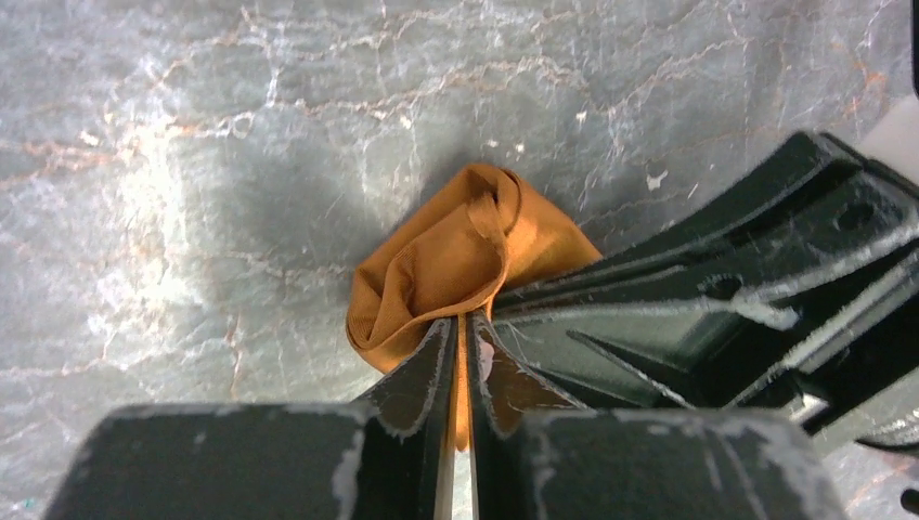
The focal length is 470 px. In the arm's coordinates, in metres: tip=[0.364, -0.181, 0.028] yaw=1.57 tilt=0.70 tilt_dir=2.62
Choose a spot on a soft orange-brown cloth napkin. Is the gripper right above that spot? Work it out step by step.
Soft orange-brown cloth napkin: pixel (487, 238)
Going straight down, the gripper lands at: (439, 299)
Offset right in the image ≈ 0.007 m
Offset up in the image ≈ 0.027 m
Image right, in the arm's axes = (cos(yaw), sin(yaw)) = (cos(1.57), sin(1.57)) = (0.001, 1.000)
Image up, in the arm's axes = (-sin(yaw), cos(yaw)) = (-1.000, 0.001)
Move = offset right × image right + offset up × image up = 0.007 × (0.001, 1.000) + 0.027 × (-1.000, 0.001) = (-0.027, 0.007) m
New position = tip + move = (0.364, -0.181) + (-0.027, 0.007) = (0.337, -0.174) m
Distance to move = √((-0.027)² + 0.007²) = 0.028 m
Lined up (within 0.02 m)? 0.028 ≥ 0.02, so no
